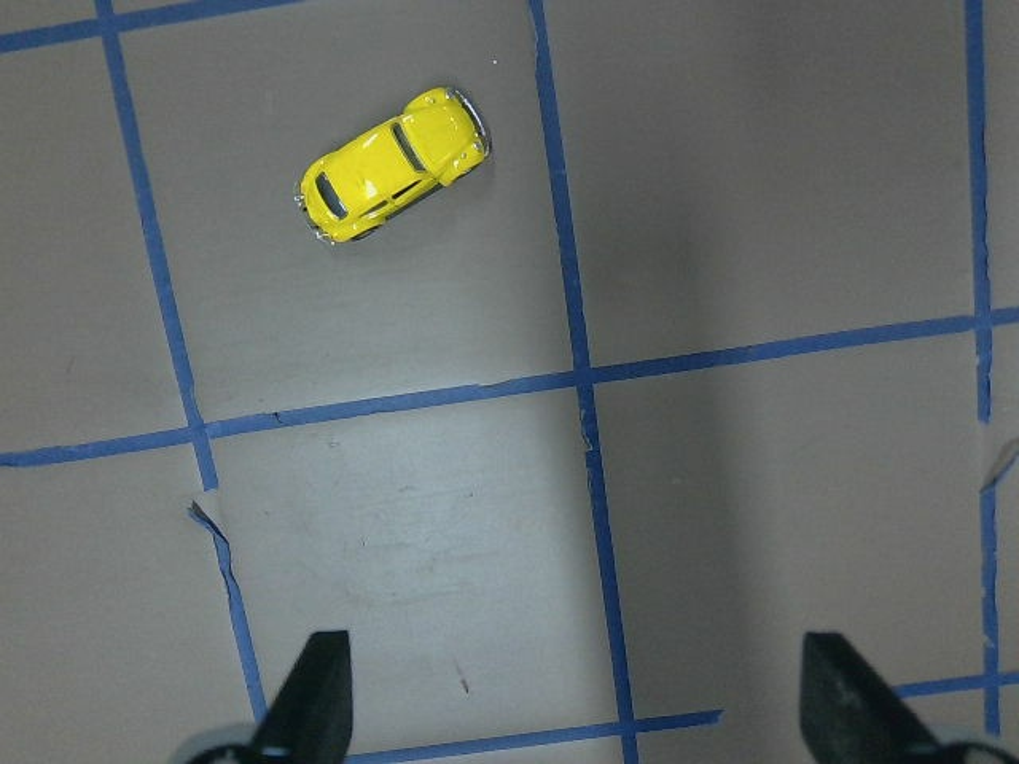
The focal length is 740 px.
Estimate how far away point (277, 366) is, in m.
0.450
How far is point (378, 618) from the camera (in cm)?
48.0
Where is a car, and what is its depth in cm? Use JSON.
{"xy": [422, 150], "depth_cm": 39.8}
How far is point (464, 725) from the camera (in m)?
0.493
